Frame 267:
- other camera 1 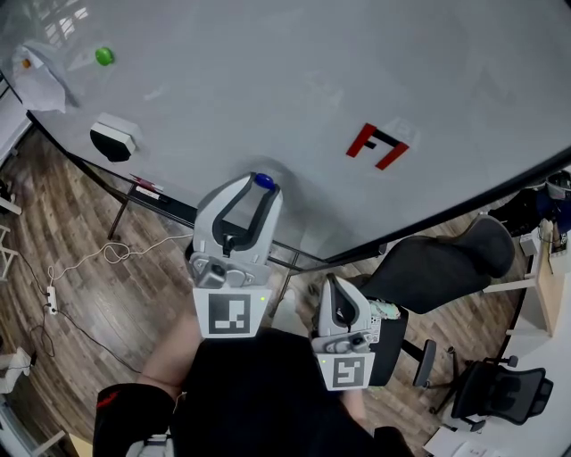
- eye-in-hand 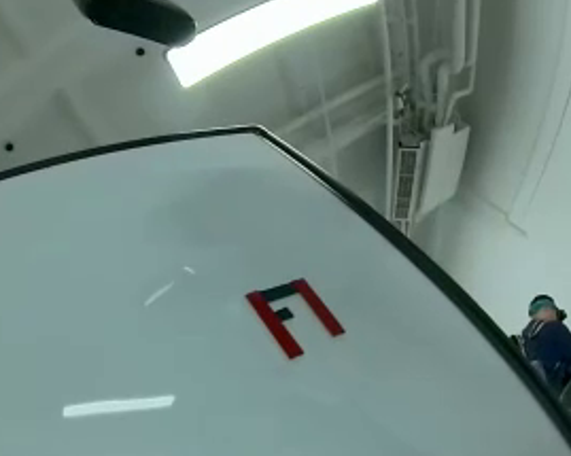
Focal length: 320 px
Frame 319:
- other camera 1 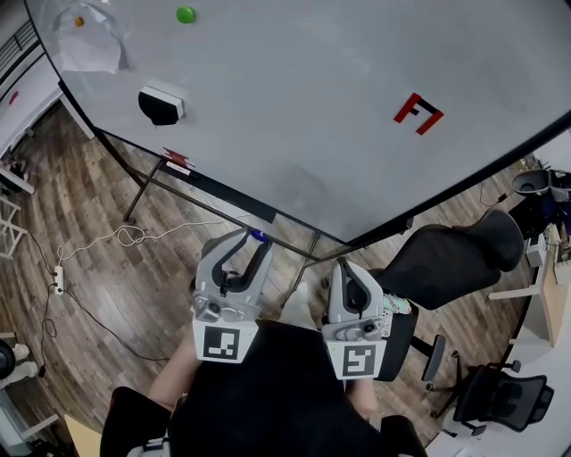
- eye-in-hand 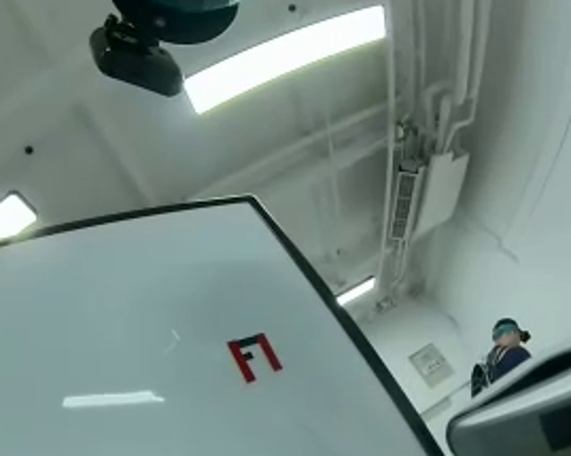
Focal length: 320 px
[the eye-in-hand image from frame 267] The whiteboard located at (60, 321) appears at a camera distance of 17cm.
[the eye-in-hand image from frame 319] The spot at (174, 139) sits 250cm from the camera.
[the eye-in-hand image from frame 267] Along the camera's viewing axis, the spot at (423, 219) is 442cm out.
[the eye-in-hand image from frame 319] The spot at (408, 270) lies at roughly 488cm from the camera.
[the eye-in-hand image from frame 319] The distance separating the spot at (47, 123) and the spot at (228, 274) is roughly 234cm.
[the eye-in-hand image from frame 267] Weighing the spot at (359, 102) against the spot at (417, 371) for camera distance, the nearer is the spot at (417, 371).
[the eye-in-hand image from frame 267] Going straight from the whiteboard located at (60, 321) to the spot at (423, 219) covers 471cm.
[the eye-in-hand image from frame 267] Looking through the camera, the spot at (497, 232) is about 359cm away.
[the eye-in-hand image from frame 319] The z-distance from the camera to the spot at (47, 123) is 194cm.
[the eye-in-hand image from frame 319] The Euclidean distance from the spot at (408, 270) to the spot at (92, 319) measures 504cm.
